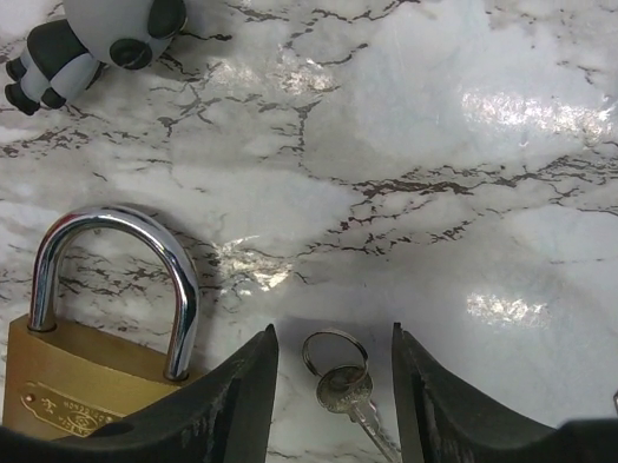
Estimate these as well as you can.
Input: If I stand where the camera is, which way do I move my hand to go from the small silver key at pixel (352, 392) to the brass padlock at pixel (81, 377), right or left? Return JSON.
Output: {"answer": "left"}
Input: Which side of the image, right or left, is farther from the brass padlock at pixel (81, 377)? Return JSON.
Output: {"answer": "right"}
